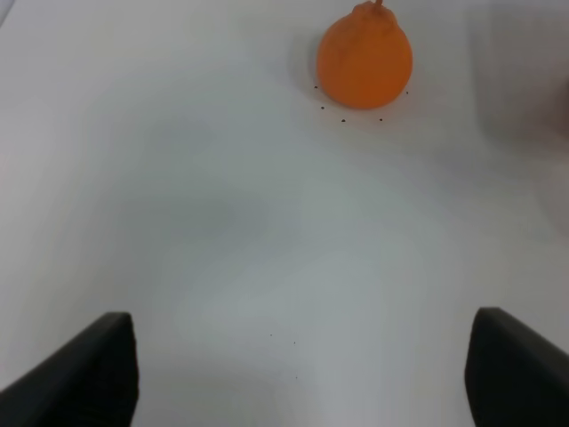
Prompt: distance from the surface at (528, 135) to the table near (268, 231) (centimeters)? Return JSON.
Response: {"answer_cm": 24.6}

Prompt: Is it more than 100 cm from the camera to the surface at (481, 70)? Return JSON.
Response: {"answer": false}

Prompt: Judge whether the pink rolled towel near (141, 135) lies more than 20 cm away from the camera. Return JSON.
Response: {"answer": null}

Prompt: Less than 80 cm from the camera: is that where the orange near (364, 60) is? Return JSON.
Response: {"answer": true}

